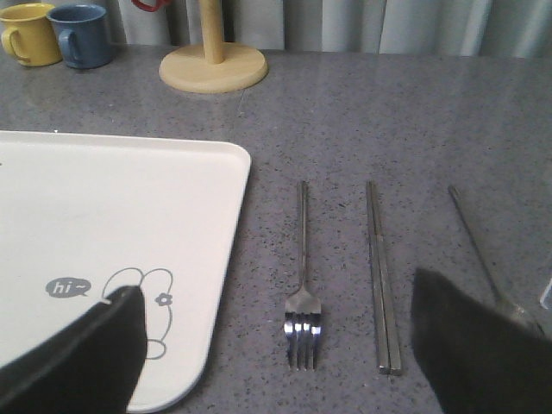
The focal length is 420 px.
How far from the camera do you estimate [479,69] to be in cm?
59.6

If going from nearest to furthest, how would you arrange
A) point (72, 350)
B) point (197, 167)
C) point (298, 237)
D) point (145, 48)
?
point (72, 350) < point (298, 237) < point (197, 167) < point (145, 48)

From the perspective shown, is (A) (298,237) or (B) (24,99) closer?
(A) (298,237)

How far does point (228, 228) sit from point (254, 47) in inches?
15.75

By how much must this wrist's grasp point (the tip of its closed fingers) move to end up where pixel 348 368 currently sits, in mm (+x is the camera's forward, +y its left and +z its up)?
(145, -43, -73)

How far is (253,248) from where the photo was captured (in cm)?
33.7

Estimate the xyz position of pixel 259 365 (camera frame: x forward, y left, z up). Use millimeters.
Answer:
(263, 9, -104)

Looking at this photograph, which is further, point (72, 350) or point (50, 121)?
point (50, 121)

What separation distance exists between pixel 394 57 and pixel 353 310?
45.7 cm

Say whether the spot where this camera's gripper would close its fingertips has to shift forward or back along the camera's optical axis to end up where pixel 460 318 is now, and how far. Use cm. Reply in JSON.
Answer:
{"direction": "back", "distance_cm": 2.6}

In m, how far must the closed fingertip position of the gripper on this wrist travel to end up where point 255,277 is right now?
0.201

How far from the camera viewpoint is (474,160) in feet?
1.405

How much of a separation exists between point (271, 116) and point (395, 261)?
246 mm

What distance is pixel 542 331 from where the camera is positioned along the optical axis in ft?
0.919

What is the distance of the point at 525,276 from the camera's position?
316 millimetres

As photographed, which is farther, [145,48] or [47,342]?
[145,48]

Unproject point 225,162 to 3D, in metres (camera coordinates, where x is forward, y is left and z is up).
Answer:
(0.424, 0.048, 0.034)

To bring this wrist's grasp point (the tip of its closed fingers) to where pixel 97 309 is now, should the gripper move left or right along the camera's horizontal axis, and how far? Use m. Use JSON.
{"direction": "left", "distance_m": 0.043}

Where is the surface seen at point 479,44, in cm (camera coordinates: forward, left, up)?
(62.0, -29.8, 22.1)

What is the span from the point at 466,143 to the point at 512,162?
4.8 cm

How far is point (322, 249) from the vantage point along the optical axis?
336mm

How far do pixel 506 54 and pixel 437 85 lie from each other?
162mm

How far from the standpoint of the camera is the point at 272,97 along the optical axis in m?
0.536

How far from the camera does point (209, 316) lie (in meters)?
0.275

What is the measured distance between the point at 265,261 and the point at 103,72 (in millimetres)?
409

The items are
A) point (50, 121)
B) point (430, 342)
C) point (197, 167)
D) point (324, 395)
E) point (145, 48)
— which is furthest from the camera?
point (145, 48)

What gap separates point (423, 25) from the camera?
610 millimetres
